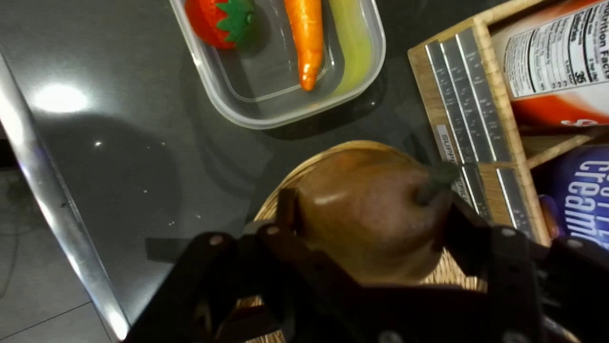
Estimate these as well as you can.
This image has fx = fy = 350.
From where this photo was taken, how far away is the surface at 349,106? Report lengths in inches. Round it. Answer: 11 inches
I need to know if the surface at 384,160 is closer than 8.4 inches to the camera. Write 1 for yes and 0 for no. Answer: 1
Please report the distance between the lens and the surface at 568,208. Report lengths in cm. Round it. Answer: 21 centimeters
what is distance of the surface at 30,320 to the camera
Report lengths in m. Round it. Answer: 1.02 meters
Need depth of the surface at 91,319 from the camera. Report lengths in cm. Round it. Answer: 107 centimeters
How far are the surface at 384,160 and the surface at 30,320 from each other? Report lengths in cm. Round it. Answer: 129 centimeters
